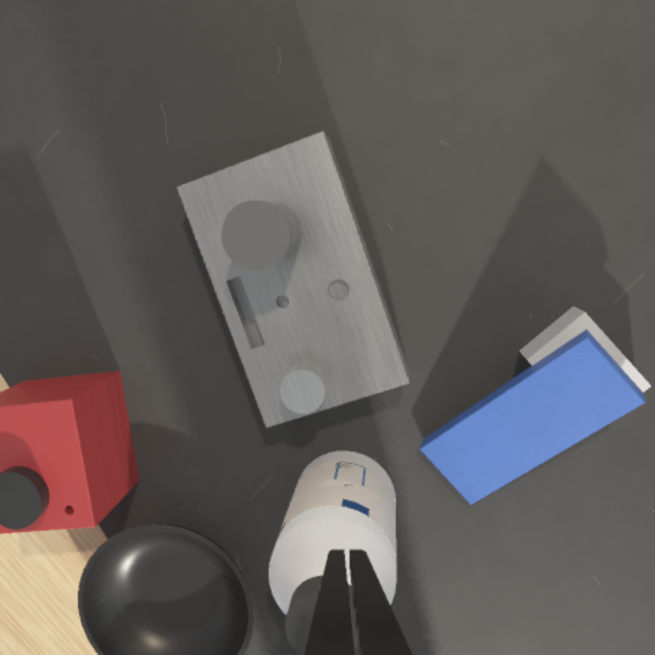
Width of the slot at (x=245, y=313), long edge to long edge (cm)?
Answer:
0.8
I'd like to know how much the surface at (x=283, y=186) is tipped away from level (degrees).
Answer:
0
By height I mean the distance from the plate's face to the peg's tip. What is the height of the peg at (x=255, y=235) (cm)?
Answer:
4.1
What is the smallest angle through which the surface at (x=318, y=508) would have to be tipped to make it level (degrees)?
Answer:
90
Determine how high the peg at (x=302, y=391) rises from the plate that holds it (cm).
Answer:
2.1
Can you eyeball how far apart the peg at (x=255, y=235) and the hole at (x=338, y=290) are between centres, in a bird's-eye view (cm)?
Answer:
4.3
